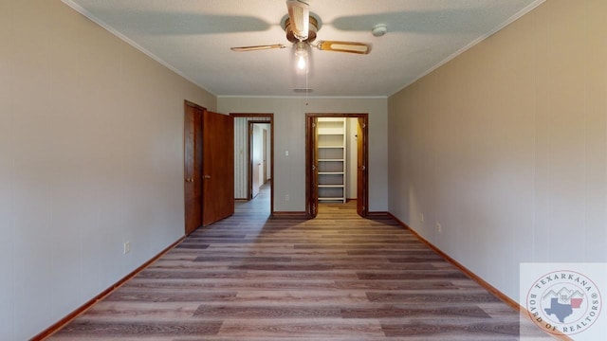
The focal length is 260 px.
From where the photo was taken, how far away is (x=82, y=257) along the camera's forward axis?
2.09 metres

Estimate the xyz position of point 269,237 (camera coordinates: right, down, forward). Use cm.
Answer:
(-51, 101, 397)

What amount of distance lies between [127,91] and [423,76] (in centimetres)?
365

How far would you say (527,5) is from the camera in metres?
1.96

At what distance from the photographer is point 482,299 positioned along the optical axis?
7.42 ft

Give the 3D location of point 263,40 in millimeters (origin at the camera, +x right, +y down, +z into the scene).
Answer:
(-398, -1287, 2590)

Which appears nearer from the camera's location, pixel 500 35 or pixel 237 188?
pixel 500 35

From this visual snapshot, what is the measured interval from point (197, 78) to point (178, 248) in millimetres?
2437

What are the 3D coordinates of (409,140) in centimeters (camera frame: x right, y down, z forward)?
(170, -48, 422)

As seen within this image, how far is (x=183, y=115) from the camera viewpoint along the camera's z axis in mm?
3809

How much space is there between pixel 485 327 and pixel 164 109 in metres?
3.89

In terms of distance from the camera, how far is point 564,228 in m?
1.75

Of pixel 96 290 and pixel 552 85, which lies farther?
pixel 96 290

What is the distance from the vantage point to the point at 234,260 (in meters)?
3.09

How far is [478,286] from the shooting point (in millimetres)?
2484

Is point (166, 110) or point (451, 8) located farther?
point (166, 110)

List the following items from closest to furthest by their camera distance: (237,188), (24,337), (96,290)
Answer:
(24,337) < (96,290) < (237,188)

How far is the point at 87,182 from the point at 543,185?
11.4 ft

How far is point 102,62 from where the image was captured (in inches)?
90.1

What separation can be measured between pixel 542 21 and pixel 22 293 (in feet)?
13.0

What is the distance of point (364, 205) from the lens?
5.21 metres

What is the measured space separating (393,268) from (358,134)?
3.29 m

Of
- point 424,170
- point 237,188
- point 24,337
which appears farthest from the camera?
point 237,188
